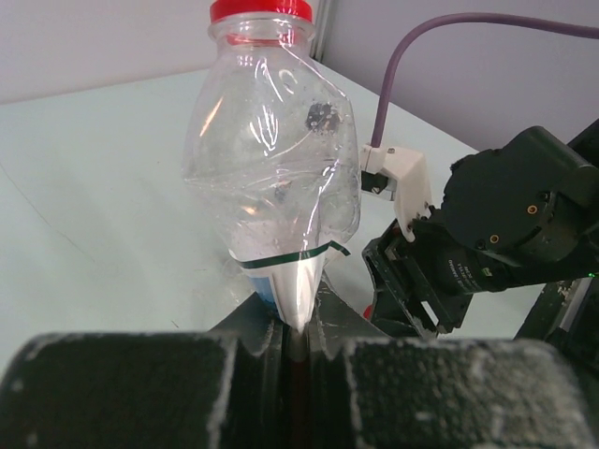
(1) Is the distance from the camera to pixel (26,21) smaller than the distance from the camera to pixel (251,18)? Return a boolean.
Solution: false
(2) Give me the range from the camera to pixel (315,274). [cm] Number only.
Solution: 9.1
(3) Which object has the greater depth, pixel (429,106) or pixel (300,141)?
Solution: pixel (429,106)
(4) Which is nearest the camera out of pixel (40,274) and pixel (171,159)?
Solution: pixel (40,274)
(5) I need the actual distance from pixel (315,274) to pixel (251,18), not the on-screen one. [cm] Number only.
Solution: 7.2
